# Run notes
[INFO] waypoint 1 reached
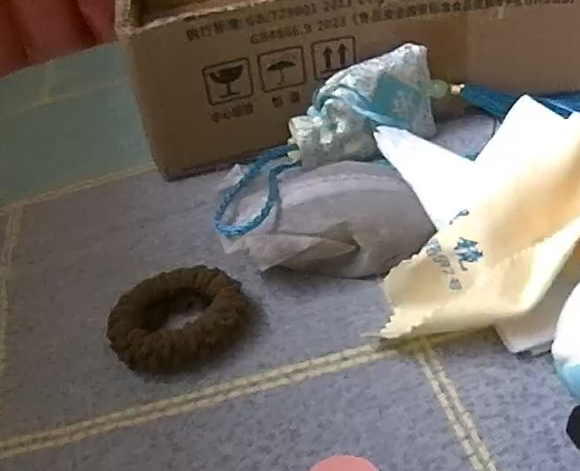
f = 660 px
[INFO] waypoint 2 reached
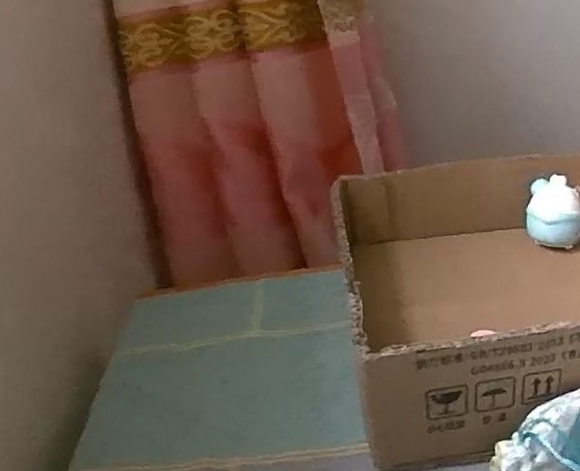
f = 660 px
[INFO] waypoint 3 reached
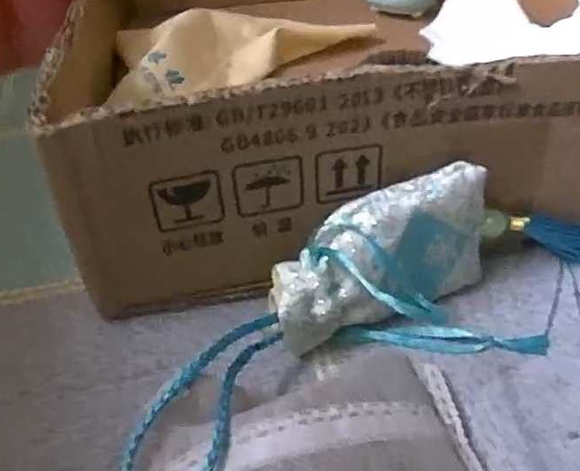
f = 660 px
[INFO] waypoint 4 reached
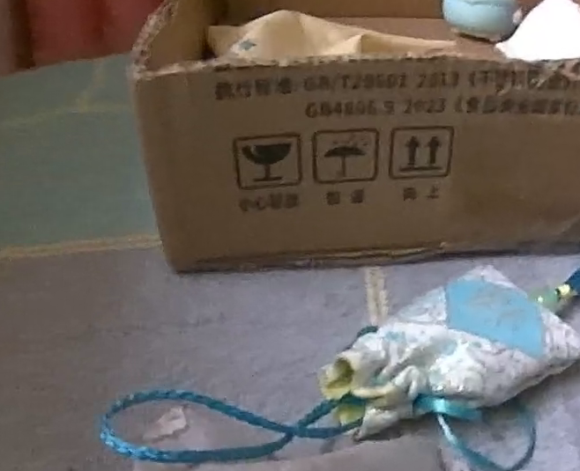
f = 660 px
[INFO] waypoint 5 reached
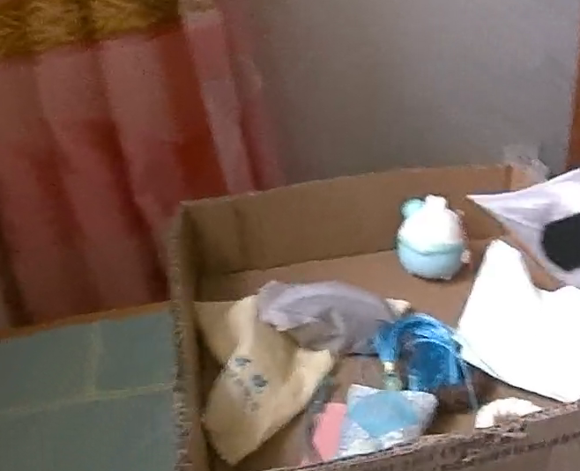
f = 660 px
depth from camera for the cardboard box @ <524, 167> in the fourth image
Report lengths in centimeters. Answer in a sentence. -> It's 21.1 centimeters away.
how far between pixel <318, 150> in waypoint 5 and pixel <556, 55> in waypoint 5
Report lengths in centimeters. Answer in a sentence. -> The distance is about 49.1 centimeters.
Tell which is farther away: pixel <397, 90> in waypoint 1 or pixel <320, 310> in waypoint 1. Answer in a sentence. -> I'd go with pixel <397, 90> in waypoint 1.
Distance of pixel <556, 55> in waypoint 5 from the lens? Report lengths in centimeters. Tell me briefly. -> Around 115.1 centimeters.
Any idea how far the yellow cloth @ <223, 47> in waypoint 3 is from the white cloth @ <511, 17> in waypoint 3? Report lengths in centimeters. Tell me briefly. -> Roughly 13.8 centimeters.
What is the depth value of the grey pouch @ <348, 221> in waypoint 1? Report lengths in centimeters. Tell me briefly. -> 22.5 centimeters from the camera.
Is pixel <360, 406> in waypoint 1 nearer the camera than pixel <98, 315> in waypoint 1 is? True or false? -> true
